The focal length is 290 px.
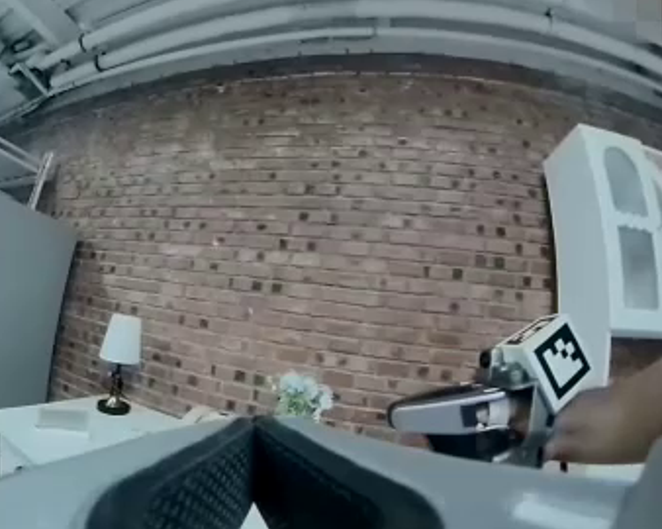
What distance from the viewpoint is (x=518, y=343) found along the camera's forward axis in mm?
281

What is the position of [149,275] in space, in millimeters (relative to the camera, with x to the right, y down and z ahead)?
(-800, 44, 1153)

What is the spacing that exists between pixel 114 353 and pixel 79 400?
0.293 meters

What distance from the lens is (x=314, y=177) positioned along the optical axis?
122.9 cm

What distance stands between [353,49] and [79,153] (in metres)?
1.745

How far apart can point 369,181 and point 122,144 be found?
1.376 metres

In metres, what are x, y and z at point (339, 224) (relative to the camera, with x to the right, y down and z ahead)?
(0.037, -0.158, 1.175)

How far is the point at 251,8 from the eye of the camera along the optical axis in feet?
4.269

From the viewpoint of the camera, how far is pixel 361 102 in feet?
4.333

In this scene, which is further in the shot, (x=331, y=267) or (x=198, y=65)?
(x=198, y=65)

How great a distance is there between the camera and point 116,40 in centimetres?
130.1

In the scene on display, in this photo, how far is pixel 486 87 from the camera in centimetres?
133.3

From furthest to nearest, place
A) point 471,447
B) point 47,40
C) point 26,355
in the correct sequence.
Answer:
point 47,40 → point 26,355 → point 471,447

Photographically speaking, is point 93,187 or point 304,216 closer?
point 304,216

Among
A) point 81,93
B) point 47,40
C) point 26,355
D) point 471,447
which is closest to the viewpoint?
point 471,447

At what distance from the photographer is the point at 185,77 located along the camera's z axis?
145.0 centimetres

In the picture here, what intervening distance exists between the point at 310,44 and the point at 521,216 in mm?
1338

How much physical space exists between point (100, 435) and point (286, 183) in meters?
1.173

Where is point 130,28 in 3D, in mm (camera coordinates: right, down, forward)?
(-941, -1254, 1061)

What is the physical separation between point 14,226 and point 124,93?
1.200m

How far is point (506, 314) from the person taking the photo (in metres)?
1.078

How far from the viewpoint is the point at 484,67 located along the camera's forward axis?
1.371 meters
